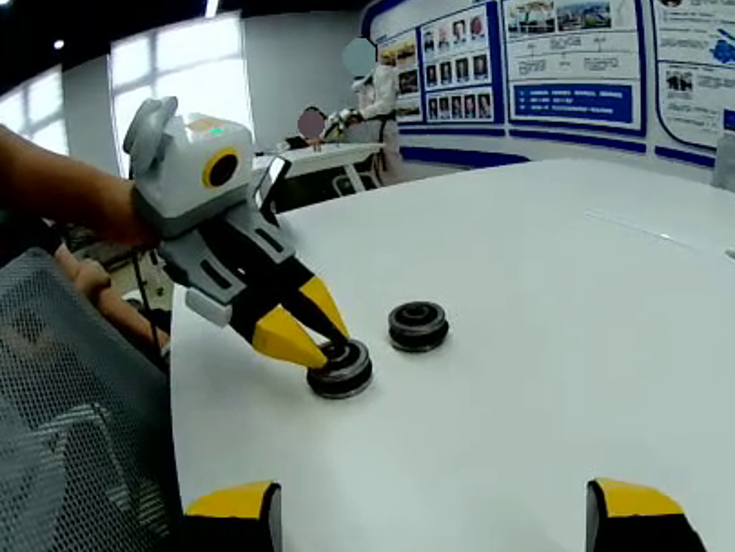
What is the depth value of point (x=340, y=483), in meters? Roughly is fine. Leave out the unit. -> 0.17
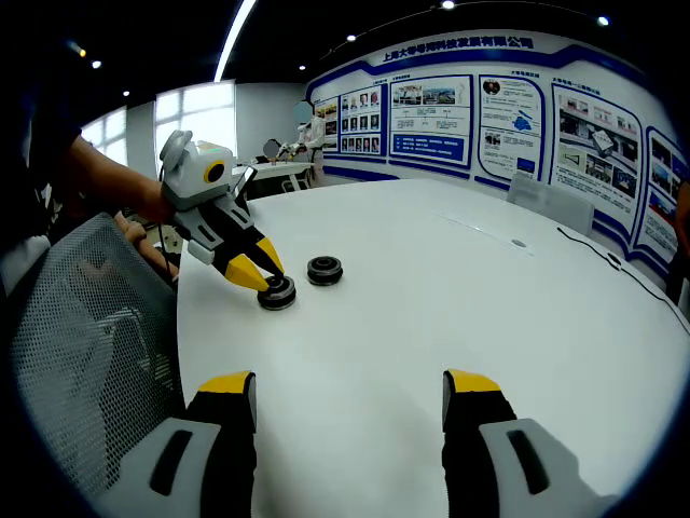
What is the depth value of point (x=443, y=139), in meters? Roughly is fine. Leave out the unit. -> 2.05
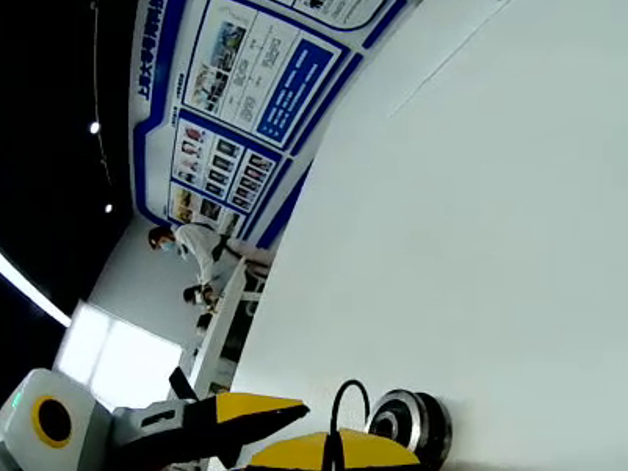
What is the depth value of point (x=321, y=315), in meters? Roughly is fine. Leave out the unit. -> 0.32
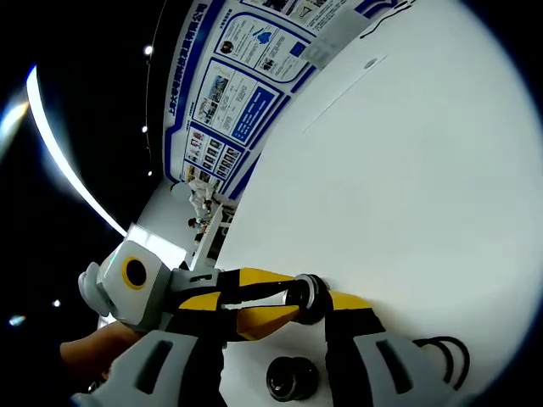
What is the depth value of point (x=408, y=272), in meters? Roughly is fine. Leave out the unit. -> 0.08
